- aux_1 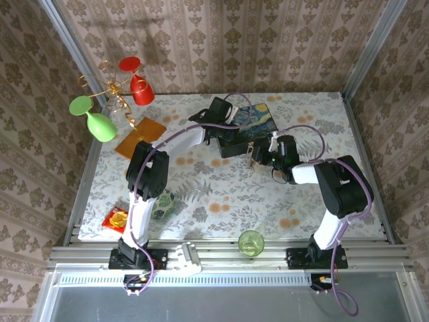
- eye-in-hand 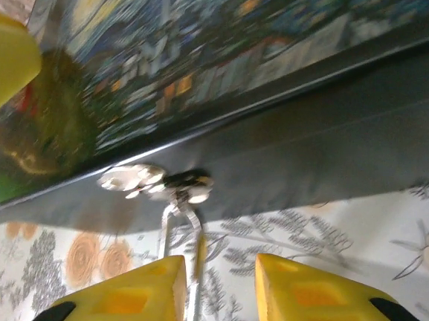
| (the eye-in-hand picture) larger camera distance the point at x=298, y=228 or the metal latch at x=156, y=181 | The point at x=298, y=228 |
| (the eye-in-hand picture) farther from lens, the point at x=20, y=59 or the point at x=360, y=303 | The point at x=20, y=59 |
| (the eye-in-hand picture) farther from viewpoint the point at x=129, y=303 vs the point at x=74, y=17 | The point at x=74, y=17 |
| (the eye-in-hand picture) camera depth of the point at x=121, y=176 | 3.3 inches |
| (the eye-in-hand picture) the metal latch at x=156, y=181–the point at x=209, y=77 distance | 1.4 inches |
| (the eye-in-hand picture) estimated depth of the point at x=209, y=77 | 2.5 inches |
